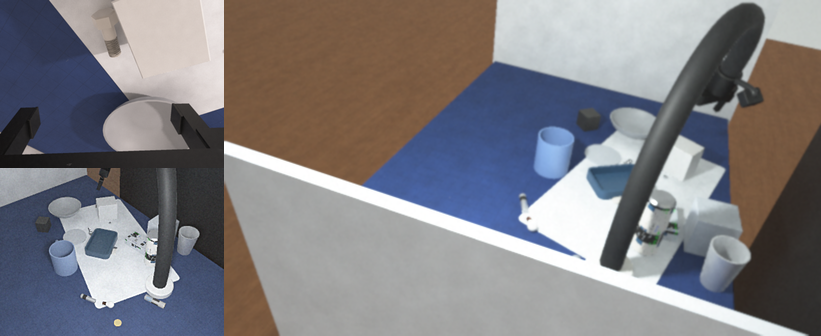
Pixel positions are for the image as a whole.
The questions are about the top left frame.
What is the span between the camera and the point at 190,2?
0.533 ft

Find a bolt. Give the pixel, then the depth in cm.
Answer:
(107, 28), 23.7 cm

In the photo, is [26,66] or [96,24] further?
[26,66]

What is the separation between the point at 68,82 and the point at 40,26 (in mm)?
91

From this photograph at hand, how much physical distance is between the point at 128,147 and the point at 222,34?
0.227 meters

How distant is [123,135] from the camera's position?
37.0 cm

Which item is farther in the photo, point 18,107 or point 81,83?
point 18,107

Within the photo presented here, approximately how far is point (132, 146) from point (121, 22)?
25.4 cm

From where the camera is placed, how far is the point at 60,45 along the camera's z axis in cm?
28.6

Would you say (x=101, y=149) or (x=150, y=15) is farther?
(x=101, y=149)

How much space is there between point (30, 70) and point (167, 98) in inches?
8.02

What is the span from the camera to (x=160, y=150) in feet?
0.282

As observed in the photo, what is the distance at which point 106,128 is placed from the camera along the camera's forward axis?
335 millimetres

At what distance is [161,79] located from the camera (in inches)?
12.10

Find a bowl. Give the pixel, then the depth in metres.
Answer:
(142,126), 0.369 metres

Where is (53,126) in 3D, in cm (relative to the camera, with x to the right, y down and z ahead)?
(-10.5, 7.6, 39.7)

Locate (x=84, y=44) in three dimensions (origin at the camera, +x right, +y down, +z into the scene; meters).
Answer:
(-0.036, -0.050, 0.283)

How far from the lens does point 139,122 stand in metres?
0.363

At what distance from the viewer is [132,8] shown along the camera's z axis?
6.64 inches
